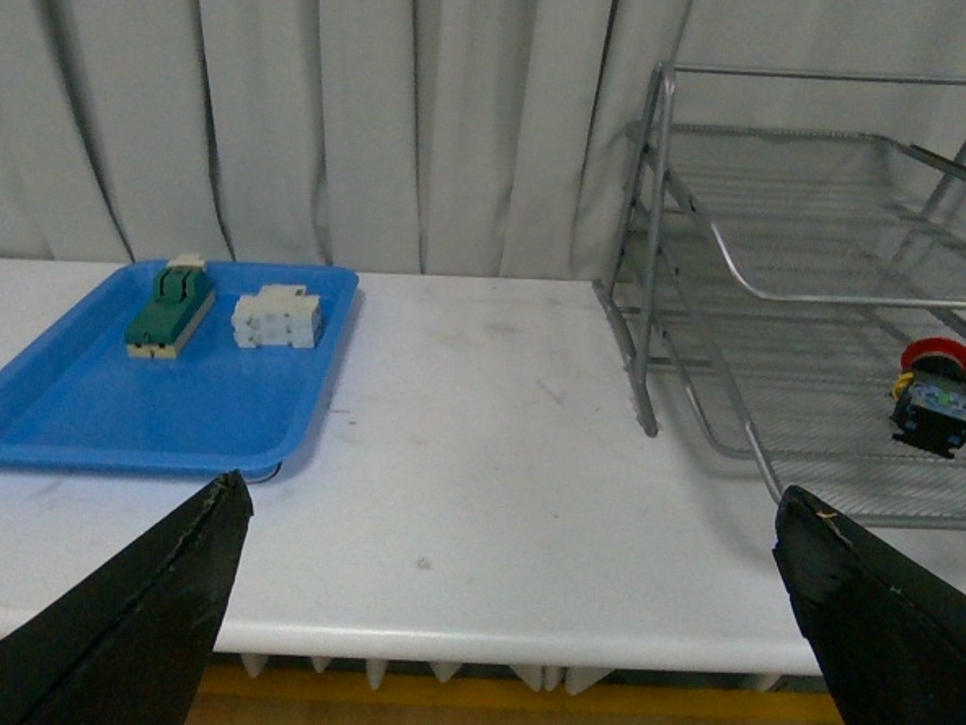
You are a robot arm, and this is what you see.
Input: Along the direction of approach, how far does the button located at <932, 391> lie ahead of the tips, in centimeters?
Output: approx. 23.5 centimeters
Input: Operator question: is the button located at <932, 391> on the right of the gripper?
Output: yes
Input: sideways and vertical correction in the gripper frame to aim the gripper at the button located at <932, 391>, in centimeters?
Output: right by 27.8 centimeters; down by 14.4 centimeters
